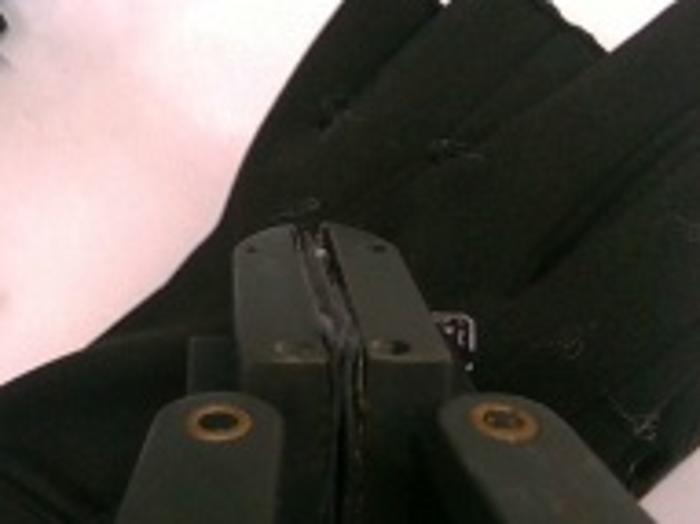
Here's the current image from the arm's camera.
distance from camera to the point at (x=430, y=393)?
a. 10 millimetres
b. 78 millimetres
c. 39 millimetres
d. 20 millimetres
b.
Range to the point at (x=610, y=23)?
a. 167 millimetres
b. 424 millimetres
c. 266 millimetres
c.
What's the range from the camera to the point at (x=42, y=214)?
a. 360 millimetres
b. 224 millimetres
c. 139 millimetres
b.
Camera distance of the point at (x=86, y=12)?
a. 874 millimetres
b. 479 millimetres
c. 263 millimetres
c.
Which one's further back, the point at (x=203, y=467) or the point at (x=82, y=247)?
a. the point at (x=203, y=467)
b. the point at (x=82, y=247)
b.
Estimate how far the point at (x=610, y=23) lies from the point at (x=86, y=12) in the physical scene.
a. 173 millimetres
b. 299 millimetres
a.
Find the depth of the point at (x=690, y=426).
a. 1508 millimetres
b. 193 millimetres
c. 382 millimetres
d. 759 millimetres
b.
